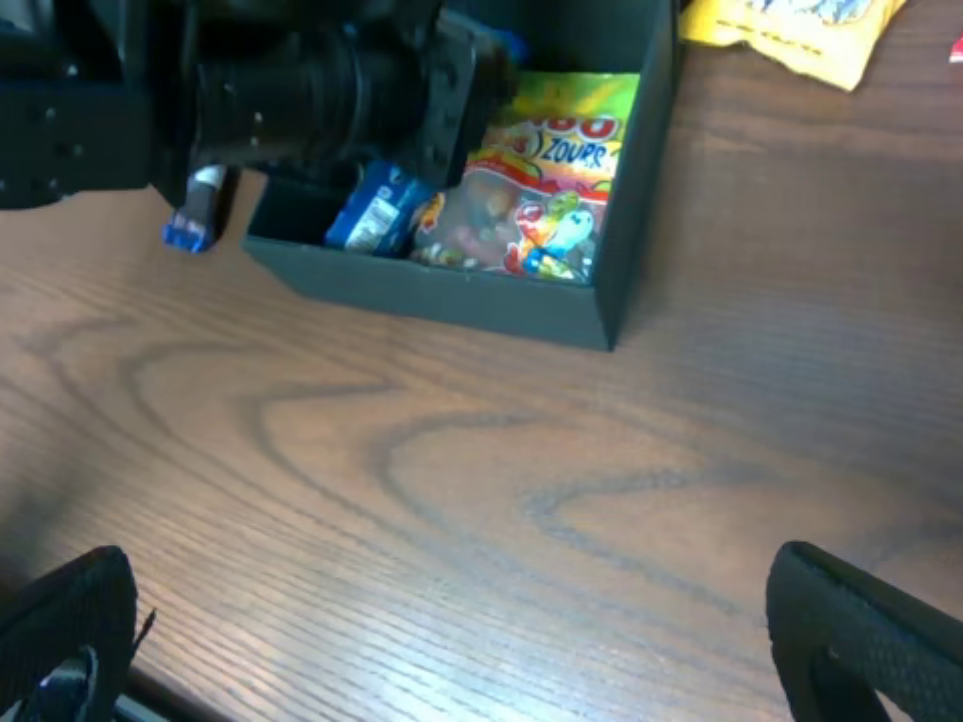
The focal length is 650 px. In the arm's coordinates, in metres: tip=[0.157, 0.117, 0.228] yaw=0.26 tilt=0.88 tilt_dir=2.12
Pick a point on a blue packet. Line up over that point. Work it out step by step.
Blue packet: pixel (378, 217)
Going straight down, the gripper lands at: (611, 621)
Gap right in the picture ≈ -0.114 m
Gap up in the picture ≈ 0.227 m
Picture right, in the arm's axes = (cos(yaw), sin(yaw)) = (cos(0.26), sin(0.26)) = (0.966, 0.257)
Picture up, in the arm's axes = (-sin(yaw), cos(yaw)) = (-0.257, 0.966)
Move = gap right × picture right + gap up × picture up = -0.114 × (0.966, 0.257) + 0.227 × (-0.257, 0.966) = (-0.168, 0.190) m
Goal = tip + move = (0.157, 0.117) + (-0.168, 0.190) = (-0.011, 0.307) m
Length of the move = √((-0.168)² + 0.190²) = 0.254 m
Lined up to begin with (within 0.02 m)? 0.254 ≥ 0.02, so no
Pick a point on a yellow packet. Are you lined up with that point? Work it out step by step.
Yellow packet: pixel (815, 33)
Going straight down, the gripper lands at: (611, 621)
Gap right in the picture ≈ 0.140 m
Gap up in the picture ≈ 0.297 m
Picture right, in the arm's axes = (cos(yaw), sin(yaw)) = (cos(0.26), sin(0.26)) = (0.966, 0.257)
Picture up, in the arm's axes = (-sin(yaw), cos(yaw)) = (-0.257, 0.966)
Move = gap right × picture right + gap up × picture up = 0.140 × (0.966, 0.257) + 0.297 × (-0.257, 0.966) = (0.059, 0.323) m
Goal = tip + move = (0.157, 0.117) + (0.059, 0.323) = (0.216, 0.440) m
Length of the move = √(0.059² + 0.323²) = 0.328 m
Lined up (within 0.02 m)? 0.328 ≥ 0.02, so no
